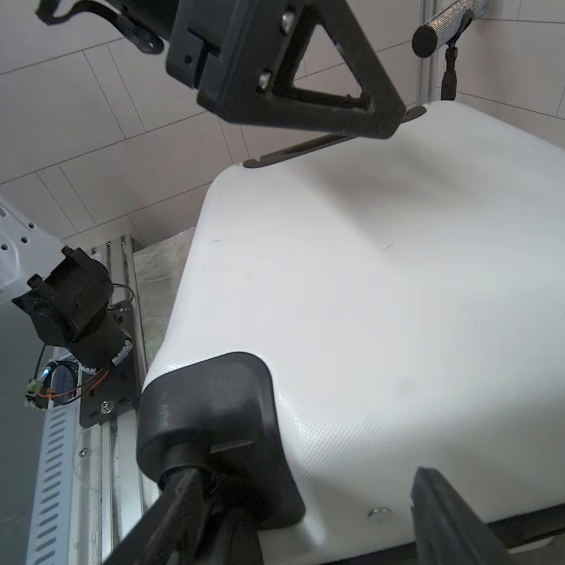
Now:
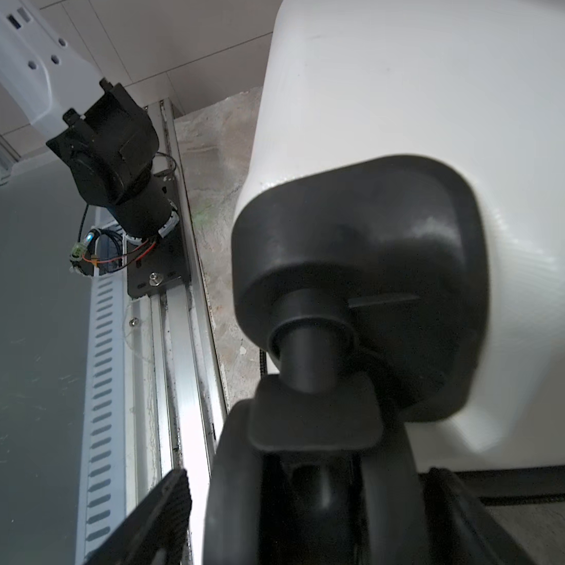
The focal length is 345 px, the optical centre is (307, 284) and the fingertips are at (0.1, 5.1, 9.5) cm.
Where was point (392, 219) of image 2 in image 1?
[229, 397]
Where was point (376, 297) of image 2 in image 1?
[229, 444]
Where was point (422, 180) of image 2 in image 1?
[246, 370]
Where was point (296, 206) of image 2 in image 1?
[175, 389]
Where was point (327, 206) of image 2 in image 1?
[193, 389]
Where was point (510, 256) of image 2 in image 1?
[286, 420]
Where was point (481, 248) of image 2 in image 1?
[274, 415]
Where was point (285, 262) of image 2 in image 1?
[166, 429]
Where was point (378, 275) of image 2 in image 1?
[223, 433]
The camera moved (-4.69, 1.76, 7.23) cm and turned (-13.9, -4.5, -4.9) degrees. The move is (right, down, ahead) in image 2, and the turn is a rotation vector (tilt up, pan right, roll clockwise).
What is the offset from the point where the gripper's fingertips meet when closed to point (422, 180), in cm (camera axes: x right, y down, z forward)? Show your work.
Same point in image 1: (246, 370)
Lens distortion: small
Without the rotation = (246, 370) rotated by (13.9, 4.5, 4.9) degrees = (272, 280)
Disparity in x = 272 - 422 = -150 px
Pixels from centre = 272 - 307 = -35 px
Depth = (focal length * move right - pixels from centre * move ahead) / disparity = (345 * (-4.69) - (-35) * 7.23) / (-150) = (-1618.05 - (-253.05)) / (-150) = -1365 / (-150) = 9.1 cm
Right of the camera ≈ 3.1 cm
Down from the camera ≈ -2.6 cm
Offset = (right, down, depth) - fingertips = (3.1, -2.6, 9.1) - (0.1, 5.1, 9.5) = (3.0, -7.7, -0.4) cm
Between the fingers? no
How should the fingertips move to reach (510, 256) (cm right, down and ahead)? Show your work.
Same point in image 1: (286, 420)
Lens distortion: small
Without the rotation = (286, 420) rotated by (13.9, 4.5, 4.9) degrees = (306, 329)
Disparity in x = 306 - 510 = -204 px
Pixels from centre = 306 - 307 = -1 px
Depth = (focal length * move right - pixels from centre * move ahead) / disparity = (345 * (-4.69) - (-1) * 7.23) / (-204) = (-1618.05 - (-7.23)) / (-204) = -1610.82 / (-204) = 7.9 cm
Right of the camera = (x - centre x) * depth / focal length = (510 - 307) * 7.9 / 345 = 4.6 cm
Down from the camera = (y - centre y) * depth / focal length = (256 - 284) * 7.9 / 345 = -0.6 cm
Offset = (right, down, depth) - fingertips = (4.6, -0.6, 7.9) - (0.1, 5.1, 9.5) = (4.5, -5.7, -1.6) cm
Between the fingers? no
